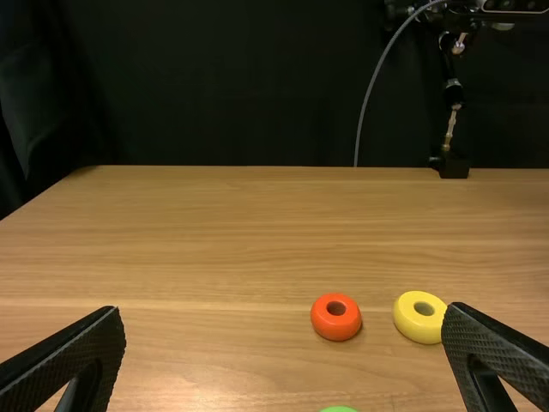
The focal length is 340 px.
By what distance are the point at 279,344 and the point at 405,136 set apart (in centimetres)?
53.5

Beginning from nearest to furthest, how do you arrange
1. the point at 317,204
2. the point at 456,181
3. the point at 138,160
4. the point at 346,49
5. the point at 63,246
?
the point at 63,246 < the point at 317,204 < the point at 456,181 < the point at 346,49 < the point at 138,160

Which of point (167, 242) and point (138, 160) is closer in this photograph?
point (167, 242)

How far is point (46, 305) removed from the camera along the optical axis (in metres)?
0.319

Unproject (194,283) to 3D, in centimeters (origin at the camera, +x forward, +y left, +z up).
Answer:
(34.6, 8.6, -8.2)

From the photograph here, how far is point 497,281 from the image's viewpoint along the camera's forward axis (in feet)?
1.126

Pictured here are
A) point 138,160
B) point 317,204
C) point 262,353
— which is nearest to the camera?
point 262,353

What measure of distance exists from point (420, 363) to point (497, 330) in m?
0.228

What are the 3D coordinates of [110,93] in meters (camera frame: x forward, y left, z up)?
(0.639, 0.321, 0.212)

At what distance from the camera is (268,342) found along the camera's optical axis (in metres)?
0.281

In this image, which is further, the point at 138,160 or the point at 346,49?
the point at 138,160

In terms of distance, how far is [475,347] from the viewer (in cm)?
6.7

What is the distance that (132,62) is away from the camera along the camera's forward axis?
61.4cm

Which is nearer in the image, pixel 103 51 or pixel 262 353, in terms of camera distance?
pixel 262 353

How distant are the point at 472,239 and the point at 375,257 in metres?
0.134

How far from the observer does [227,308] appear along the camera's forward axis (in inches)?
12.40

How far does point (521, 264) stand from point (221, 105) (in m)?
0.538

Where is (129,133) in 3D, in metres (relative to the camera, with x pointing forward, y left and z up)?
(0.674, 0.298, 0.143)

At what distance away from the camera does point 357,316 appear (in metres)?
0.280

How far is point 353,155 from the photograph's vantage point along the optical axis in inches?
27.33

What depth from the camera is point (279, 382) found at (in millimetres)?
249

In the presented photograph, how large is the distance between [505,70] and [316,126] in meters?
0.377

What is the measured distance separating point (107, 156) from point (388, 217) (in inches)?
22.31
